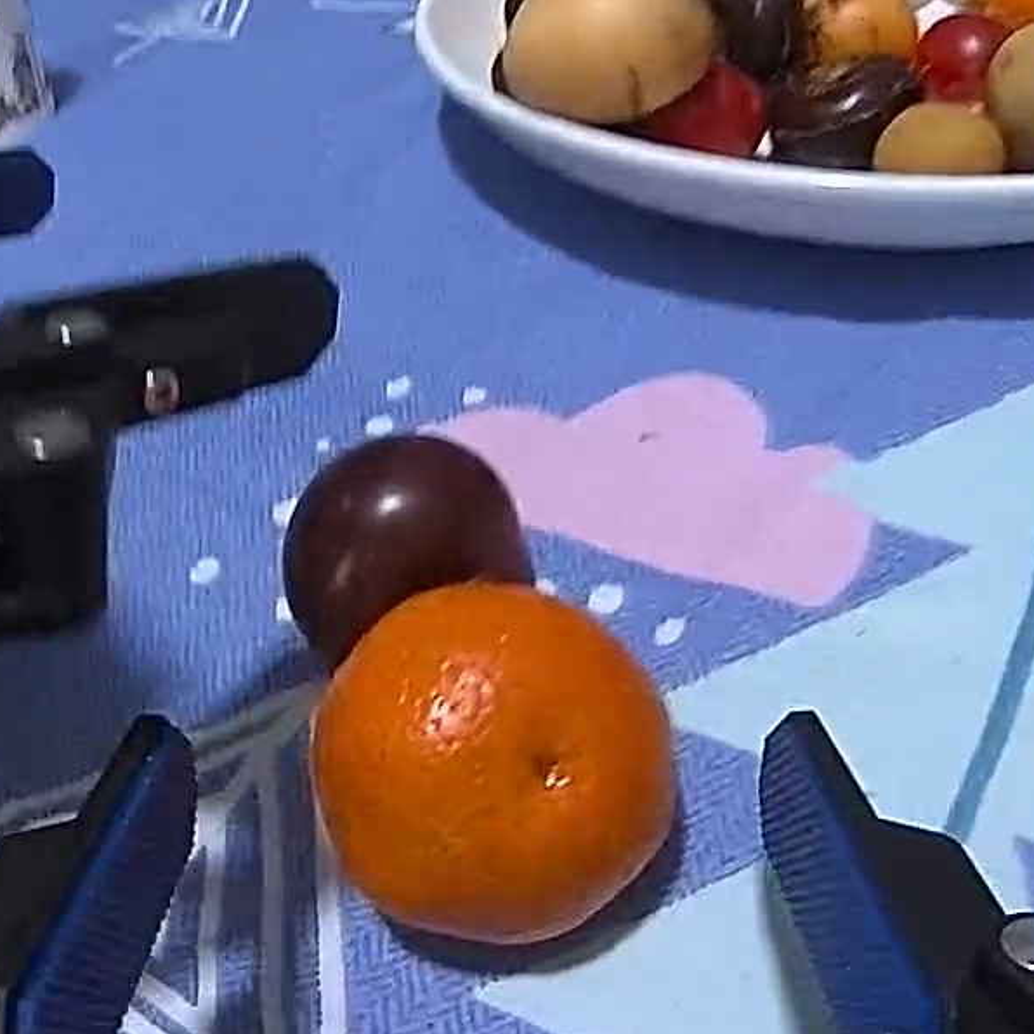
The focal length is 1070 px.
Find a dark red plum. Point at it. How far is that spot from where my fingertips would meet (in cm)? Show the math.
Where the fingertips would meet: at (491, 754), depth ≈ 12.9 cm
Dark red plum: at (399, 536), depth ≈ 15.4 cm
Forward = object depth − fingertip depth = 15.4 − 12.9 = 2.5 cm
Right of the fingertips ≈ -1.3 cm
Down from the fingertips ≈ -2.5 cm
Total distance = √(forward² + right² + down²) = √(2.5² + (-1.3)² + (-2.5)²) = 3.8 cm
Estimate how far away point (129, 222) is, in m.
0.312
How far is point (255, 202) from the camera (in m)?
0.304
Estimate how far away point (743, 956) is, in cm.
13.3
